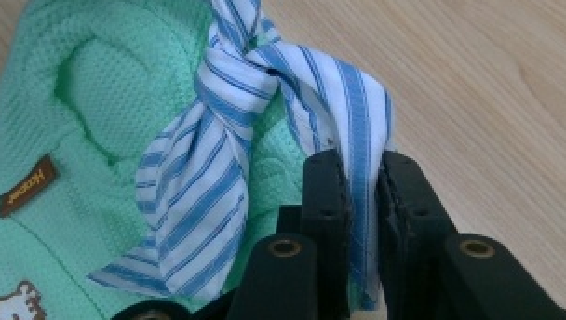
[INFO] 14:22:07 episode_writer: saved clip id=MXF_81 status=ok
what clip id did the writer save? The saved clip id is MXF_81.
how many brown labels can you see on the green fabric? There is one brown label visible.
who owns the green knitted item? I can't tell who owns it from a photo.
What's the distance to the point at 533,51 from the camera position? 174 mm
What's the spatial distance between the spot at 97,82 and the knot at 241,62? 55 mm
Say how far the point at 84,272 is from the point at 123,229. 18 mm
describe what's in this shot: A black gripper is at a striped blue-and-white cloth that's tied in a knot and lying over a mint green textured fabric item with a brown tag, on a light wood-grain surface.
